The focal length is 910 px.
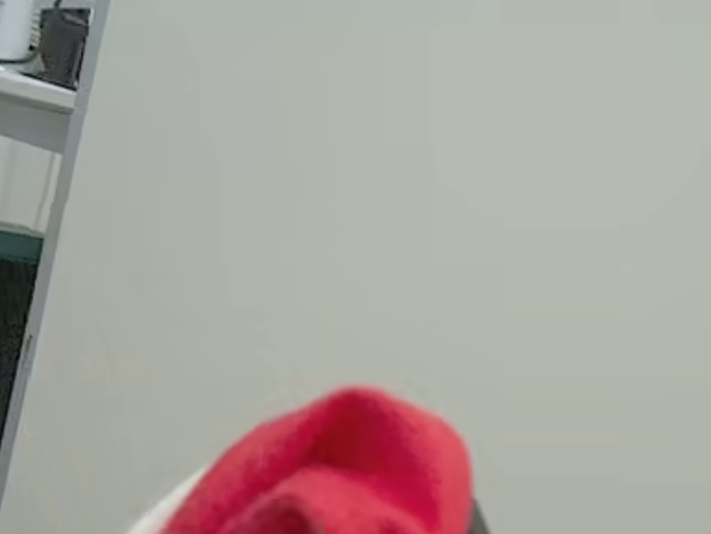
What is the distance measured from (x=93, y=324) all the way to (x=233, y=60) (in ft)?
0.949

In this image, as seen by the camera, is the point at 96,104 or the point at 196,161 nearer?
the point at 196,161

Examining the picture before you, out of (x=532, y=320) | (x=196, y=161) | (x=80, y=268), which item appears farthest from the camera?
(x=80, y=268)

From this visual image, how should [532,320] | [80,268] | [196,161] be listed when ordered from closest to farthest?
[532,320], [196,161], [80,268]

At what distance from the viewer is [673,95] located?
58.1cm

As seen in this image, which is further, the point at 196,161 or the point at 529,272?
the point at 196,161

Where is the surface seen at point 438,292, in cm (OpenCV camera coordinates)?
(5.9, 1.9, 66.5)

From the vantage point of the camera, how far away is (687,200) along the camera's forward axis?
0.565m

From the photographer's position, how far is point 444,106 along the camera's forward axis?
0.685 meters

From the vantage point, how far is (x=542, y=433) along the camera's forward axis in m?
0.598

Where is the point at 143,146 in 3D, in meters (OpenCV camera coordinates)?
(-0.199, -0.109, 0.886)

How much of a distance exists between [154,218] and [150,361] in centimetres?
13.2

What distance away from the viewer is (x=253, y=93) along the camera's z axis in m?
0.804

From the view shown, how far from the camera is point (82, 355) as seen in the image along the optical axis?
2.987 ft

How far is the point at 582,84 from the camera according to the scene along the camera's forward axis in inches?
24.46

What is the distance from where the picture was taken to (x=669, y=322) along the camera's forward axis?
55.9 centimetres

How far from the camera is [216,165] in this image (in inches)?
32.41

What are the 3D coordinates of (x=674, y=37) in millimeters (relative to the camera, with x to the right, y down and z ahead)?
(198, -140, 587)

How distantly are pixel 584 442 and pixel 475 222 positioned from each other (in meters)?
0.175

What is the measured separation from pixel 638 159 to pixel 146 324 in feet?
1.558

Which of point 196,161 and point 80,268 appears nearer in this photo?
point 196,161

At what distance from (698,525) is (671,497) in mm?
23

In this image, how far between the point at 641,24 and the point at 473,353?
238mm
